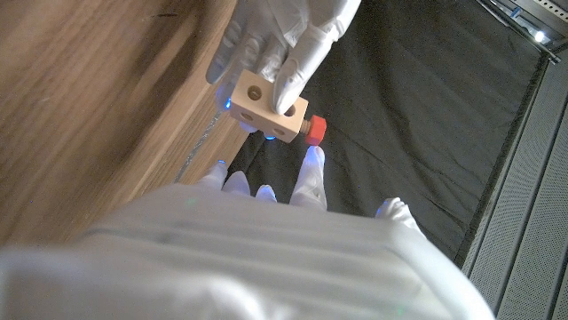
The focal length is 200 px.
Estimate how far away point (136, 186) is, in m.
0.27
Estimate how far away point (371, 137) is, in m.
0.69
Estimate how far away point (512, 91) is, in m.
0.76
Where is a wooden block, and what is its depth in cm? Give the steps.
Pixel: (251, 111)
Opposite edges: (233, 90), (301, 124)
Size in pixels = √((301 - 233)² + (124 - 90)²) = 76 px
Actual size ≈ 6.3 cm
Depth = focal length · actual size / size in pixels = 200 · 6.3 / 76 = 16.6 cm
